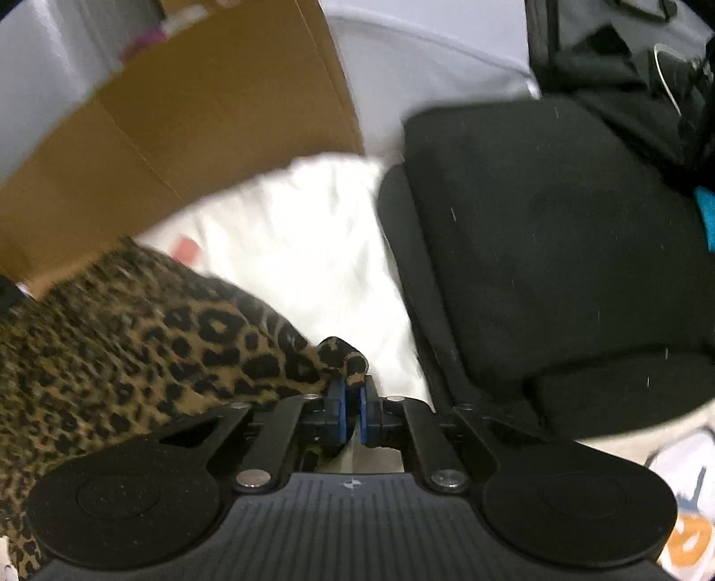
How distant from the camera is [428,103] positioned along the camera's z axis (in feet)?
0.958

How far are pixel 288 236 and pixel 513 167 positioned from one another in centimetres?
18.4

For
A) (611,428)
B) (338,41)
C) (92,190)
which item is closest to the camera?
(611,428)

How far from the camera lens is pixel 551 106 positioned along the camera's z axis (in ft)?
0.773

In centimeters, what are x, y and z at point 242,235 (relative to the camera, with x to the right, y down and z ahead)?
(-10.3, -6.0, 29.1)

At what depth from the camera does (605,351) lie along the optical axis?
0.130 meters

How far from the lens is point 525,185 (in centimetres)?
19.0

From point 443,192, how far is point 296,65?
0.585 feet

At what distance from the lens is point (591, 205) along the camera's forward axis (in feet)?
0.554

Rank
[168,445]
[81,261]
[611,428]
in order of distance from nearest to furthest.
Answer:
[168,445] → [611,428] → [81,261]

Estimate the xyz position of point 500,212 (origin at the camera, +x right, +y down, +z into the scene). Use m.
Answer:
(0.091, -0.055, 0.187)

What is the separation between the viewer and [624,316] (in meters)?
0.133

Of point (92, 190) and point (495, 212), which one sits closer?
point (495, 212)

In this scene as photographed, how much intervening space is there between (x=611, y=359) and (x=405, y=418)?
121 mm

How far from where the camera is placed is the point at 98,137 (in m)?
0.271

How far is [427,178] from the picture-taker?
8.90 inches

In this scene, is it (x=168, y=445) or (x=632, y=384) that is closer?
(x=168, y=445)

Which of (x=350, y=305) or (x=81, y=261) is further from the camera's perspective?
(x=81, y=261)

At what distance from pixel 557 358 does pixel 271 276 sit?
0.674 ft

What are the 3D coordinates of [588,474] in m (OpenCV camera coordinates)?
(0.049, 0.036, 0.049)

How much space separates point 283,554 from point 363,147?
1.171 ft

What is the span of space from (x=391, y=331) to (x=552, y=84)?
1.027ft

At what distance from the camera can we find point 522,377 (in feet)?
0.462
